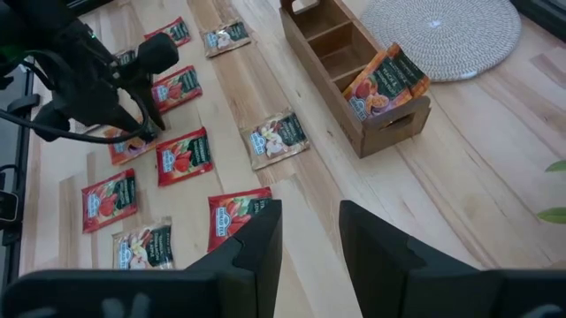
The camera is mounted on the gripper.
Q1. Would the red tea sachet located at (109, 197) go between two walls 35 mm apart?
A1. Nope.

